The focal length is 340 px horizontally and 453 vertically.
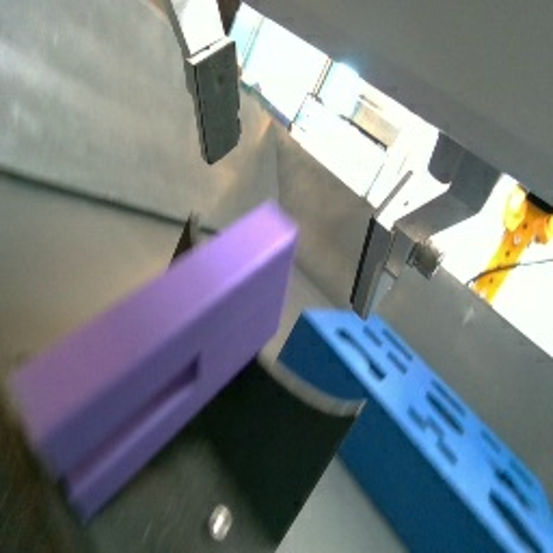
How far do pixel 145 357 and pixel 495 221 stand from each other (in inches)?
82.50

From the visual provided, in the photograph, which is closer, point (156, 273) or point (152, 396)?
point (152, 396)

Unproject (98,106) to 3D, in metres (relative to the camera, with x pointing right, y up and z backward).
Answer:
(-0.168, 0.124, -0.326)

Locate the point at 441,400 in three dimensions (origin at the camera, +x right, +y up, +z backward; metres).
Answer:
(0.183, -0.099, -0.357)

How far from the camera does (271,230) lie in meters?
0.137

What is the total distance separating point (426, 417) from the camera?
0.288 m

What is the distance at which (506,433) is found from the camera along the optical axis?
0.464 metres

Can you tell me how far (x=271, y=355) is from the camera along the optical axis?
315 millimetres

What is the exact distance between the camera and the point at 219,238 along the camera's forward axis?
129 mm

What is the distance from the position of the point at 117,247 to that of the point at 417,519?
278 mm

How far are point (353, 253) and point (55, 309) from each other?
47.8cm

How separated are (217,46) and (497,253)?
0.567 meters

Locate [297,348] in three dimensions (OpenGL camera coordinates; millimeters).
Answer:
(23, -46, -289)

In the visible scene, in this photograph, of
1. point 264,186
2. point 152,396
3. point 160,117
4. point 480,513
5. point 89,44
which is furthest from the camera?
point 264,186

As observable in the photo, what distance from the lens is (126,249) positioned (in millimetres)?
291

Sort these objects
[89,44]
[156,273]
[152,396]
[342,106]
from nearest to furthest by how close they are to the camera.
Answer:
1. [152,396]
2. [156,273]
3. [89,44]
4. [342,106]

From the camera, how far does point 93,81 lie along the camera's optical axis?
32.5cm

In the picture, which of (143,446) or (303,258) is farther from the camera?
(303,258)

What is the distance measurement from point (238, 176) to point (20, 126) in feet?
1.023

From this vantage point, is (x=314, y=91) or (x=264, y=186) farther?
(x=314, y=91)

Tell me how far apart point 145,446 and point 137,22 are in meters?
0.390

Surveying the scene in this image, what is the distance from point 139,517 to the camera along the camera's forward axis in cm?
13.2

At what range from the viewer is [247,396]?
6.68 inches
